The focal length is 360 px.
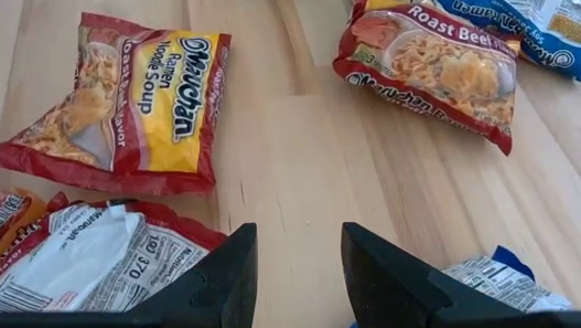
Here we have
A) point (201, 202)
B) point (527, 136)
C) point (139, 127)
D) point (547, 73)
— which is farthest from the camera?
point (547, 73)

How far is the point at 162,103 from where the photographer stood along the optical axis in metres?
0.205

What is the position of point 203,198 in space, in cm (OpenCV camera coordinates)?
(-5.5, 2.2, 22.4)

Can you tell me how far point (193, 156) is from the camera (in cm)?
19.5

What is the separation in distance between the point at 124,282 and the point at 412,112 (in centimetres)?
22.3

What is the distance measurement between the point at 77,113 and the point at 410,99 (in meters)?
0.218

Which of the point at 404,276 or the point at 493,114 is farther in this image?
the point at 493,114

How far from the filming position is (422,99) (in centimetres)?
24.8

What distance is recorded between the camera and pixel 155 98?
8.09 inches

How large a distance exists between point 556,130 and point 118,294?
1.030 feet

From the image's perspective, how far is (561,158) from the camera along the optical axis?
0.266 m

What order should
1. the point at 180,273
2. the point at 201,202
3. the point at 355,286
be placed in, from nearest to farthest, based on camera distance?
the point at 355,286 < the point at 180,273 < the point at 201,202

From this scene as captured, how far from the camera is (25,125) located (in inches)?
9.24

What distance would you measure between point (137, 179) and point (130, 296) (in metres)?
0.066

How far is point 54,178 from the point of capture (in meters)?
0.190

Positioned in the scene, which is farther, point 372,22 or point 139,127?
point 372,22

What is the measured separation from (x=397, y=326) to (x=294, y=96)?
0.708 ft

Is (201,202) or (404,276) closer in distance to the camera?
(404,276)

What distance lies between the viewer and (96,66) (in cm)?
23.3

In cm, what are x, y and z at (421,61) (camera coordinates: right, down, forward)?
(8.4, -6.6, 23.6)

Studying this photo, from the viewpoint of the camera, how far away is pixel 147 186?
0.197m

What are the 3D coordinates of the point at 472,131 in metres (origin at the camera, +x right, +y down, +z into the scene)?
(0.133, -0.023, 0.270)

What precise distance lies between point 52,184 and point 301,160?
161 mm
